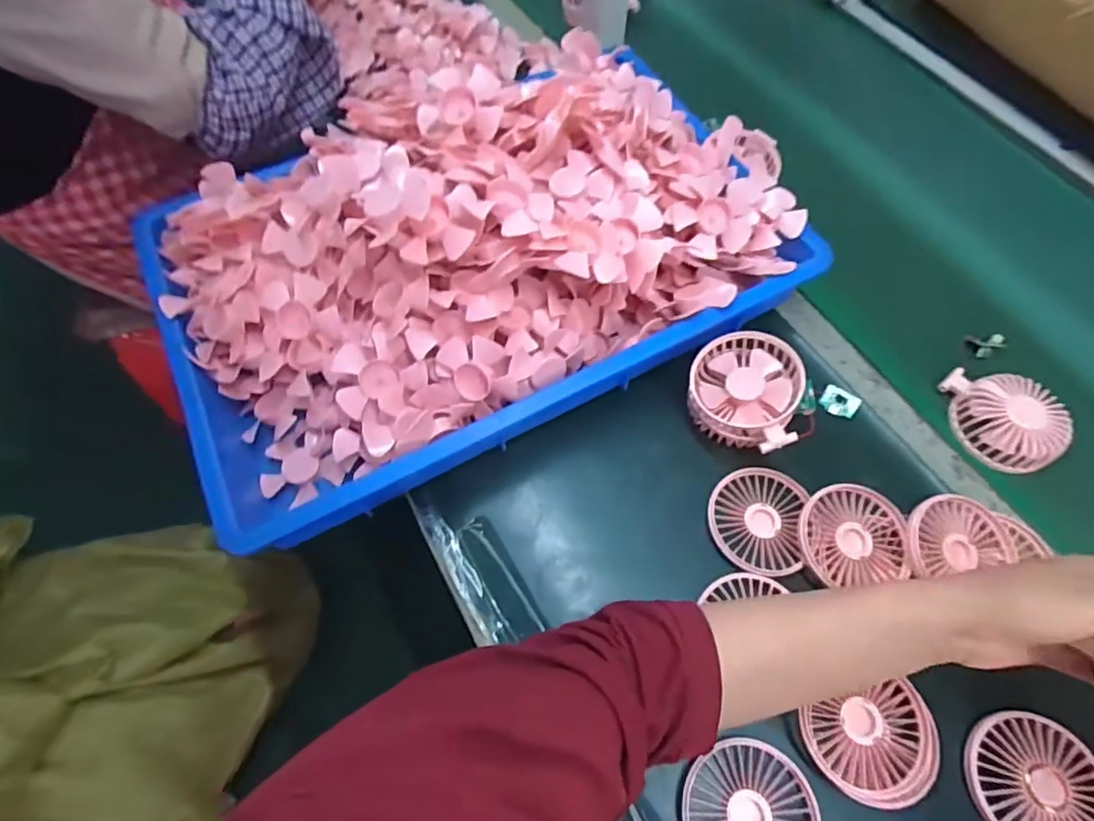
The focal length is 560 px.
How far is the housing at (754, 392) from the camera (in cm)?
48.9
